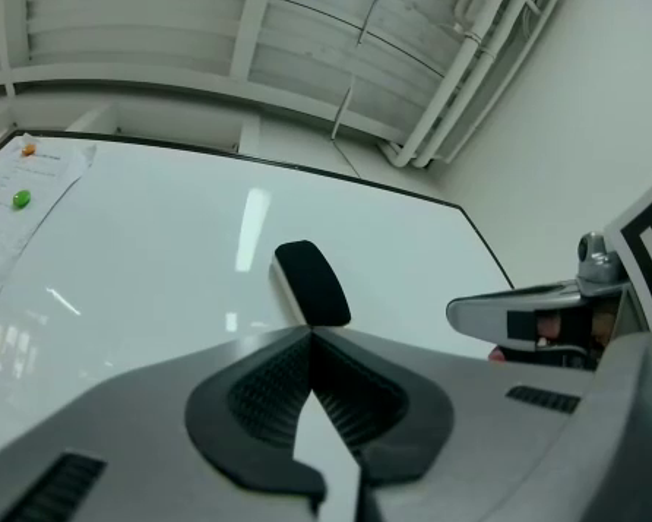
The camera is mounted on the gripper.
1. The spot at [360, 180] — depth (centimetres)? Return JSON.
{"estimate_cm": 48.8}
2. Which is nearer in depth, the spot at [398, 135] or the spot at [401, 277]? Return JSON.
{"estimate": "spot at [401, 277]"}
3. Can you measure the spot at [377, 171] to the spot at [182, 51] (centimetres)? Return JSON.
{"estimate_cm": 144.8}
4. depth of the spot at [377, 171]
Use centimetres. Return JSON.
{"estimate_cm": 134.1}
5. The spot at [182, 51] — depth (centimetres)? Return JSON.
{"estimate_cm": 77.0}
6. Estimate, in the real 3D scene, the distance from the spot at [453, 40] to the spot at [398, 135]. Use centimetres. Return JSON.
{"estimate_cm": 85.0}
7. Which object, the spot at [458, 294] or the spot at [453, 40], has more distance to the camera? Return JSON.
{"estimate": "spot at [453, 40]"}
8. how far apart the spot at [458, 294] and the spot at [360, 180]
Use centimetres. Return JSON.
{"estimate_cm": 32.1}
